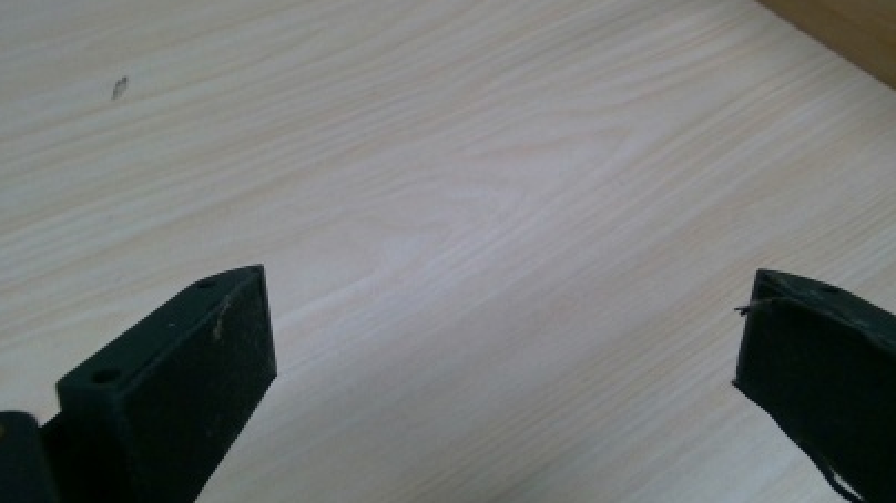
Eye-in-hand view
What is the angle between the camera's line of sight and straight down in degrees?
32
